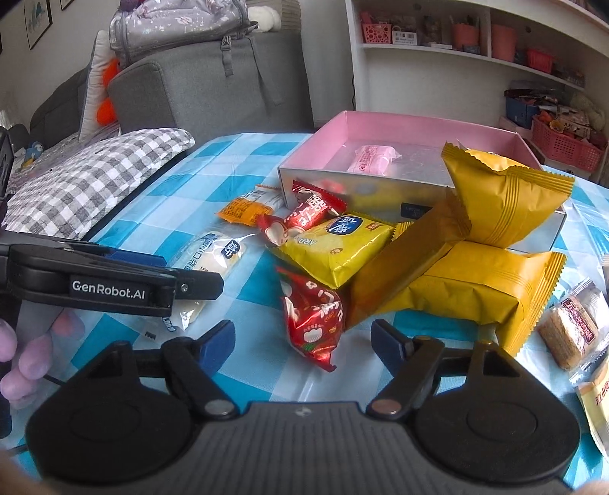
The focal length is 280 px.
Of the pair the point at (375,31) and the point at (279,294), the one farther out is the point at (375,31).
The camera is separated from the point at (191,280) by 15.3 cm.
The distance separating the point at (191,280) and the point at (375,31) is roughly 106.6 cm.
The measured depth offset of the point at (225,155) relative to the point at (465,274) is 26.5 cm.
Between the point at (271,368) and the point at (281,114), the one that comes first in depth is the point at (271,368).
